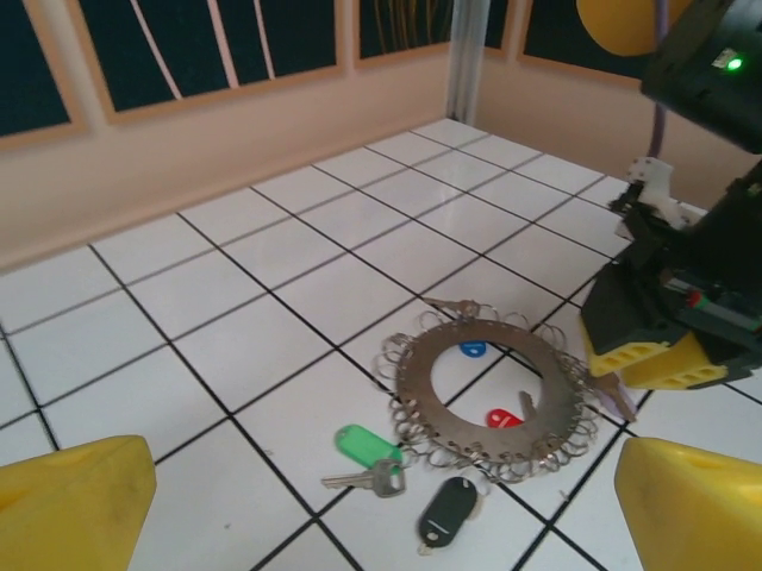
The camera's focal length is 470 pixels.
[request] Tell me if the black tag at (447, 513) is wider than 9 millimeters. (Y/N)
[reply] Y
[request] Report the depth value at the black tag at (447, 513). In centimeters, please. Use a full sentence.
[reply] In this image, the depth of the black tag at (447, 513) is roughly 28.1 centimeters.
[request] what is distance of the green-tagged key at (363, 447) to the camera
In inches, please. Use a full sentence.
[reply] The green-tagged key at (363, 447) sits 12.4 inches from the camera.
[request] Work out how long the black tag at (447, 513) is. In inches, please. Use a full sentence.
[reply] The true length of the black tag at (447, 513), not its pixel size, is 1.9 inches.
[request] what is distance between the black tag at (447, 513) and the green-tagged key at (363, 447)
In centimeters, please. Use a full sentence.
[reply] The black tag at (447, 513) and the green-tagged key at (363, 447) are 6.8 centimeters apart.
